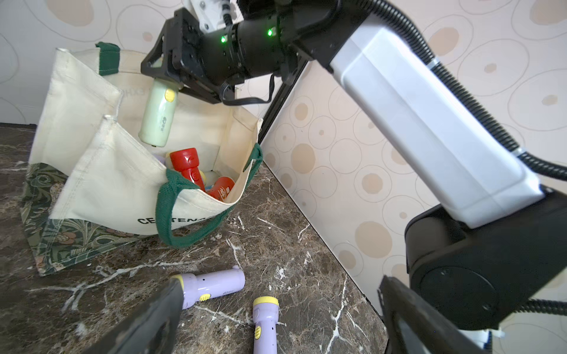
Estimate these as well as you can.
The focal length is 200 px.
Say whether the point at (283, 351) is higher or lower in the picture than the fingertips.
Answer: In the picture, the point at (283, 351) appears lower than the fingertips.
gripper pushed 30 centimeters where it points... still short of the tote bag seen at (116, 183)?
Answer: No.
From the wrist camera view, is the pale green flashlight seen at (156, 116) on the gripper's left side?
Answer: Yes.
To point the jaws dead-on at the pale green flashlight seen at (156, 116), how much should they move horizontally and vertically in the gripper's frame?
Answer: Move the gripper 0.151 meters to the left and 0.040 meters up.
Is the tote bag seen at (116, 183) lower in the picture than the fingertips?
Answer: No.
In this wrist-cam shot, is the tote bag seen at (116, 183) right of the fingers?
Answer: No.
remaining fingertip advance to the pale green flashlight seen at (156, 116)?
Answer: I'd say 0.184 meters.
